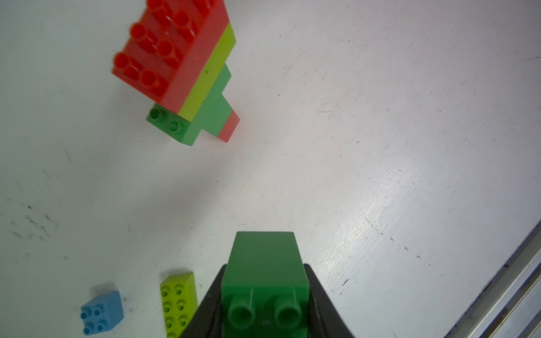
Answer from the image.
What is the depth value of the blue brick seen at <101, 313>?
About 21.2 cm.
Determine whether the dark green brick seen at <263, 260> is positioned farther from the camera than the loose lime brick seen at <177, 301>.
No.
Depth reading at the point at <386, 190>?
About 22.0 cm.
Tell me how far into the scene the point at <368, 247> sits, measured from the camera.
About 21.9 cm.
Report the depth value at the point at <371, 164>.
About 22.1 cm.
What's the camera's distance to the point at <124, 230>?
About 23.6 cm.
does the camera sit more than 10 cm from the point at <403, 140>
Yes.
